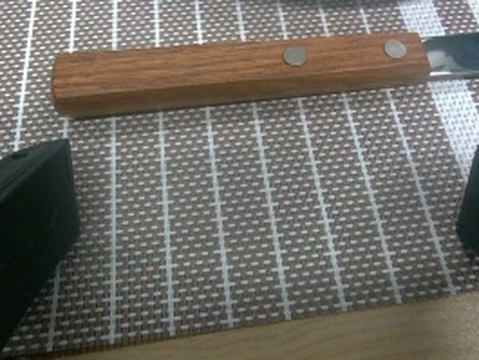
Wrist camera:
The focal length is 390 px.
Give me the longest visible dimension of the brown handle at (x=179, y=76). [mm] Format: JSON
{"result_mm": 98}
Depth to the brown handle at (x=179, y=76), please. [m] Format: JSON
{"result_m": 0.10}
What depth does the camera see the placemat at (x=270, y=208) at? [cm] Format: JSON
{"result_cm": 10}
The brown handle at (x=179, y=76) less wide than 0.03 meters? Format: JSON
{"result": true}
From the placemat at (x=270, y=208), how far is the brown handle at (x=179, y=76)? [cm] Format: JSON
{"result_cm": 4}
